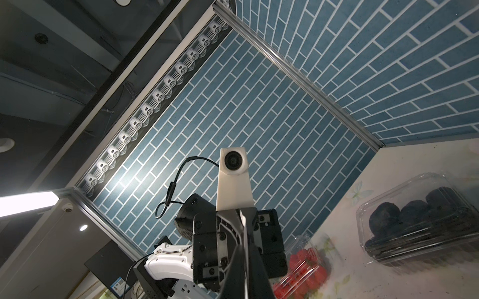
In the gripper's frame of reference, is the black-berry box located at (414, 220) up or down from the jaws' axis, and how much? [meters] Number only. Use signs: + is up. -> -0.163
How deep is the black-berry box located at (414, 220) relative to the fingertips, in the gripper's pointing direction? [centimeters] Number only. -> 17.9
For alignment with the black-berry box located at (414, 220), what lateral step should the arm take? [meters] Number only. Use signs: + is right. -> +0.332
